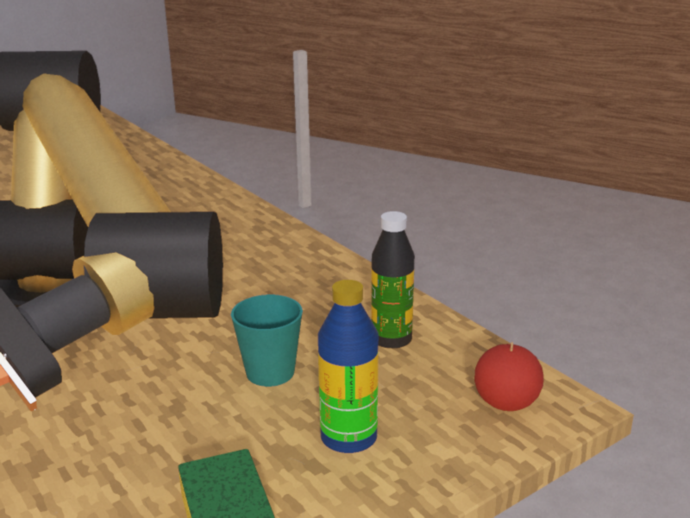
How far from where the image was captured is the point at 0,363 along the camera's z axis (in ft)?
2.386

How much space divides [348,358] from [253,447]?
0.153m

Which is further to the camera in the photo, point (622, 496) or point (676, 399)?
point (676, 399)

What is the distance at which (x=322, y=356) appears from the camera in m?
0.830

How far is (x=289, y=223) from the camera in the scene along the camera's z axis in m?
1.387

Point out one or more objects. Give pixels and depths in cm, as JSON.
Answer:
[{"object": "cup", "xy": [267, 345], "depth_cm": 93.7}, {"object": "bottle", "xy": [392, 283], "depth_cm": 100.2}]

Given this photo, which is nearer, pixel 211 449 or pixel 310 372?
pixel 211 449

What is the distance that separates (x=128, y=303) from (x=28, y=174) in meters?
0.407

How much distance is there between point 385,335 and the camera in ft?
3.400

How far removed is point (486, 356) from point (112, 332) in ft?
1.294

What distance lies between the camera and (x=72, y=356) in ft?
3.387

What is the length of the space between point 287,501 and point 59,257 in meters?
0.472

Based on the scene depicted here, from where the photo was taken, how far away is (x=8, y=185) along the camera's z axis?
155.3 cm

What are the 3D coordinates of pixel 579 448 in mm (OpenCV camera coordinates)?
(244, 197, 875)

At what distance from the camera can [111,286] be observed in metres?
0.767

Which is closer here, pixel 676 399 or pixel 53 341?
pixel 53 341

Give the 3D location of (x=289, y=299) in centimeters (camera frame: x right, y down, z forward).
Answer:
(-6.5, 4.7, 98.7)

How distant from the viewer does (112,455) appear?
0.866 m
